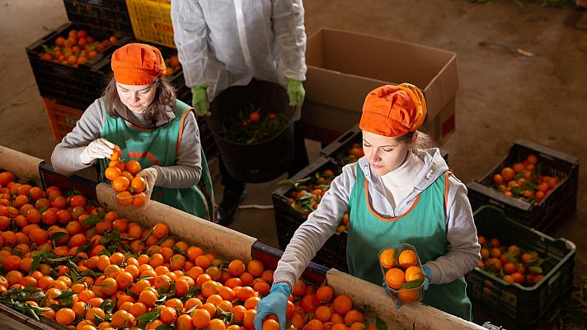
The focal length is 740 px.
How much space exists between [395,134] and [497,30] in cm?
470

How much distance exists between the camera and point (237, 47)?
437 centimetres

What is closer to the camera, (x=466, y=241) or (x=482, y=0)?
(x=466, y=241)

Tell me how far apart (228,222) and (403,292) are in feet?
8.33

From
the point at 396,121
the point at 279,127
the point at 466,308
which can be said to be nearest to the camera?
the point at 396,121

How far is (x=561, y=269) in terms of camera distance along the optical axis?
3.90m

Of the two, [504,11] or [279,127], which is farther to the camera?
[504,11]

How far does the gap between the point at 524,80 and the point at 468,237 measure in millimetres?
3746

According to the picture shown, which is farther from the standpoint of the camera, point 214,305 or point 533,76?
point 533,76

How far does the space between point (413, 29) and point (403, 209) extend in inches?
180

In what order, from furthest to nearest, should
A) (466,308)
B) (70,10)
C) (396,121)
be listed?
(70,10)
(466,308)
(396,121)

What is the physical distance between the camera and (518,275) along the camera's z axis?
403 cm

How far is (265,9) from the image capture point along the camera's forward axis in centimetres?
420

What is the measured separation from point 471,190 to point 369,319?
1.93 metres

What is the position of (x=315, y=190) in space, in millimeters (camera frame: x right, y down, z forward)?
(124, 143, 4195)

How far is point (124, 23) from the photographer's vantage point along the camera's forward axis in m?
5.36

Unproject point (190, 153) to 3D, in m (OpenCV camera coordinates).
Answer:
(-0.48, -0.05, 3.41)

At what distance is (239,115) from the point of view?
473cm

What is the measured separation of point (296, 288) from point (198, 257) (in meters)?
0.47

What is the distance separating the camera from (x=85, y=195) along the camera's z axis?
349cm

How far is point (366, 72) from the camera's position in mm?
5539

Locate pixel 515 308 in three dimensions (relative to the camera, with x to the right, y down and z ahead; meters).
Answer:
(1.17, 0.76, 3.90)

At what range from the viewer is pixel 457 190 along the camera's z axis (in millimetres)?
2619
